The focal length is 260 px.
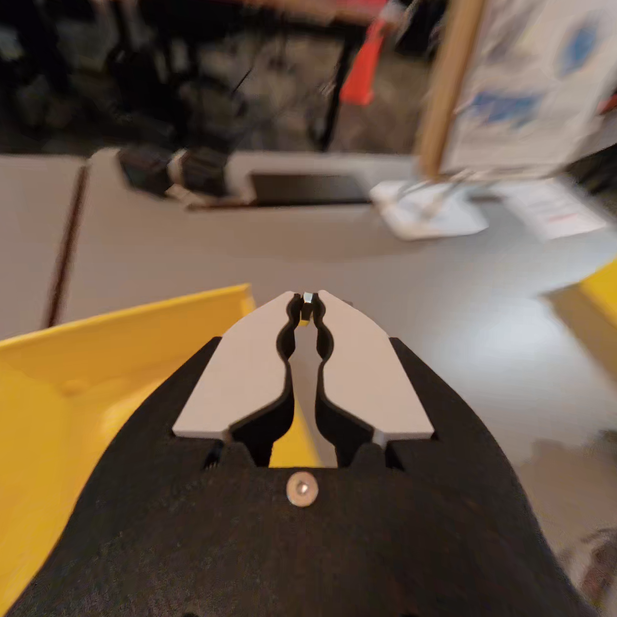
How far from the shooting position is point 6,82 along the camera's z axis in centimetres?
136.8

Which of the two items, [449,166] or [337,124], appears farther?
[337,124]

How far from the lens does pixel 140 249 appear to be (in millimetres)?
396

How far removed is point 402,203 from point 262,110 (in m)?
2.202

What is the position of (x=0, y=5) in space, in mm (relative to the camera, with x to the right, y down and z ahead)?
(-1144, -1121, 973)

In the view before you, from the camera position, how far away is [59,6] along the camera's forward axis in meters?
1.020

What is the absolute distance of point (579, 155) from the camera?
7.320ft

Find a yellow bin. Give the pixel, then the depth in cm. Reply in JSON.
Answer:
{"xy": [95, 353], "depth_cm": 24.9}

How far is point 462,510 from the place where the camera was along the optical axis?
0.047 meters

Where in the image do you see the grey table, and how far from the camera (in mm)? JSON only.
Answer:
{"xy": [197, 261], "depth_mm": 404}

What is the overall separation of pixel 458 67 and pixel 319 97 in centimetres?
277.8

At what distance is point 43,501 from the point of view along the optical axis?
209mm

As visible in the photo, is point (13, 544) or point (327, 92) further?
point (327, 92)

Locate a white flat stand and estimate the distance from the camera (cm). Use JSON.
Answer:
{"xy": [430, 213], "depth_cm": 57.0}

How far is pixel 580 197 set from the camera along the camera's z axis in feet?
2.532

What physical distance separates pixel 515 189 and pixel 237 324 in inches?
35.92

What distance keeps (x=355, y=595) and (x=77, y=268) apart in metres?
0.468

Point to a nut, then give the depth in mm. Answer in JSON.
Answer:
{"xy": [306, 308], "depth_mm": 134}

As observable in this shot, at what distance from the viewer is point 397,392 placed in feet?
0.242

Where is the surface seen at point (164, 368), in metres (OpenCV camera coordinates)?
(-0.170, 0.071, 0.308)
